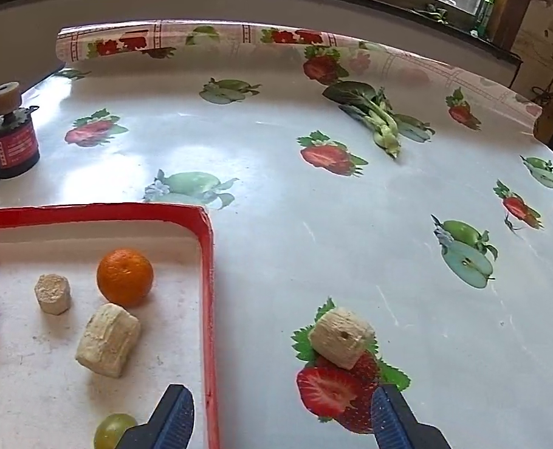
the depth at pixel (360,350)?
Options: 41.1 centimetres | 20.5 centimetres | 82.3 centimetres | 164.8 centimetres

20.5 centimetres

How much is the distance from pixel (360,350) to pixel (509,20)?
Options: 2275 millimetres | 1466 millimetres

1466 millimetres

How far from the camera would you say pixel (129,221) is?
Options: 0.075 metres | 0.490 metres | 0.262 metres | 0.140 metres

0.262 metres

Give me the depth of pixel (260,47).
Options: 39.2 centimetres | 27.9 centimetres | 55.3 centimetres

55.3 centimetres

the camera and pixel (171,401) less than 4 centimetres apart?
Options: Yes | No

No

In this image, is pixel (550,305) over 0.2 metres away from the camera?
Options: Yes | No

Yes

